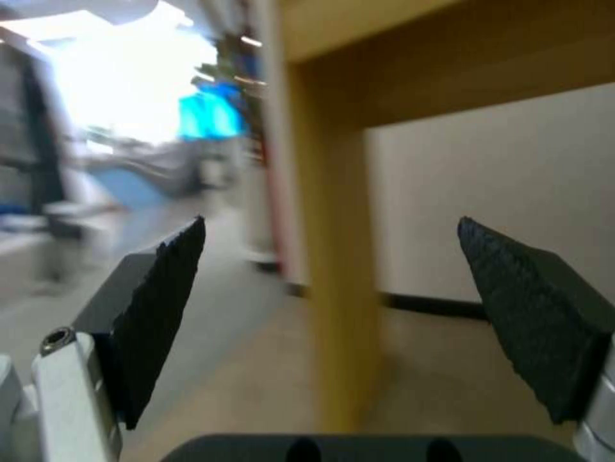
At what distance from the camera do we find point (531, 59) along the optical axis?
61.3 centimetres

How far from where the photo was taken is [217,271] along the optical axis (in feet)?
6.635

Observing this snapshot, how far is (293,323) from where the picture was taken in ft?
4.166

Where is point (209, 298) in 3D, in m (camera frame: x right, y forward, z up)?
(-0.532, 1.673, -0.275)

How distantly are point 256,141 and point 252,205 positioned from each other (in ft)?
0.905

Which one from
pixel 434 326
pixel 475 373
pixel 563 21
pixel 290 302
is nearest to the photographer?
pixel 563 21

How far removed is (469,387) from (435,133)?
602mm

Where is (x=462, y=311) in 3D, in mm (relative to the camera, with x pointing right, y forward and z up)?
(545, 1070, -212)

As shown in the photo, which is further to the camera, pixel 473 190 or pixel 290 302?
pixel 290 302

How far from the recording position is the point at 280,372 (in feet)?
3.350

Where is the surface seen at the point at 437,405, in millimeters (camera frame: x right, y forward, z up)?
(332, 780, -335)

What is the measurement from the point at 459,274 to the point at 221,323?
99.3cm

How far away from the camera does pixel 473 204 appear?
1010 mm

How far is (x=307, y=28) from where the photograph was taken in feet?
1.719

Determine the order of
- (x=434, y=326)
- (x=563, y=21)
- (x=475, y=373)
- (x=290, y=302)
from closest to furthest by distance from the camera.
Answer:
(x=563, y=21) < (x=475, y=373) < (x=434, y=326) < (x=290, y=302)

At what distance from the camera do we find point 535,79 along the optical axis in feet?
2.092

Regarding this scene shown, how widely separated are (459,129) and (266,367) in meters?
0.876

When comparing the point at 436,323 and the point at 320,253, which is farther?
the point at 436,323

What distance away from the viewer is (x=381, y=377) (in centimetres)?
90.9

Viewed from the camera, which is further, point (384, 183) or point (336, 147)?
point (384, 183)

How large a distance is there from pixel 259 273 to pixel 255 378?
2.842 feet

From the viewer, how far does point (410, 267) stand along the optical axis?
3.804 ft

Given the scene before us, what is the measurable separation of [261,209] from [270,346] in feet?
2.354
